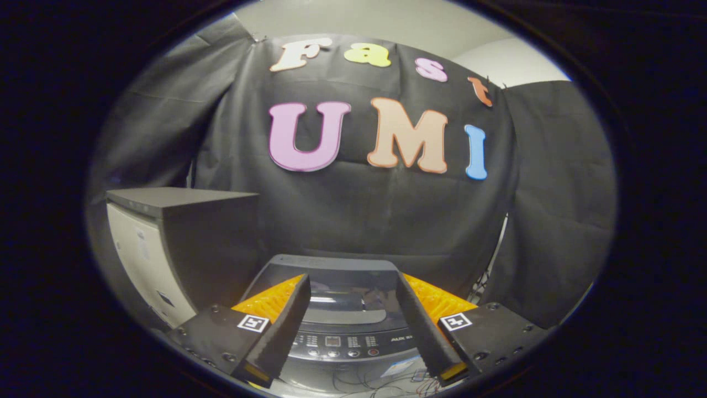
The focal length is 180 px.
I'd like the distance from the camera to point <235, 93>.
19 in

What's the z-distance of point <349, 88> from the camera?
22 in

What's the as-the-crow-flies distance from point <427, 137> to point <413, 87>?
11 in

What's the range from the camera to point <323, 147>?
23 in

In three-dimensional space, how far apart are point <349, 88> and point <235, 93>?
20 in

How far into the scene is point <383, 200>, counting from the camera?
25 in

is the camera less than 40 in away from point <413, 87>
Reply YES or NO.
YES

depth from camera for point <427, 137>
24 in

